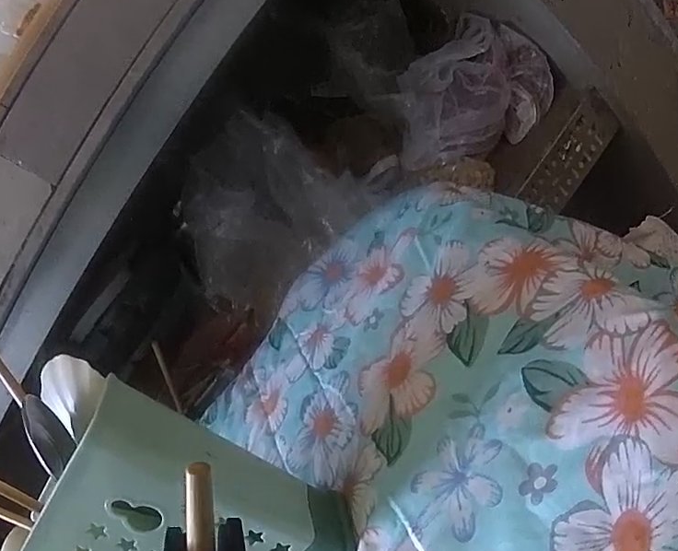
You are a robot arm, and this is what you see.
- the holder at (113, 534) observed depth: 23cm
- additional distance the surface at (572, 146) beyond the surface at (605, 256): 12cm
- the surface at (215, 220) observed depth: 61cm
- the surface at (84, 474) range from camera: 21cm
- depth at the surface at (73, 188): 36cm
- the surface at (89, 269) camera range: 43cm
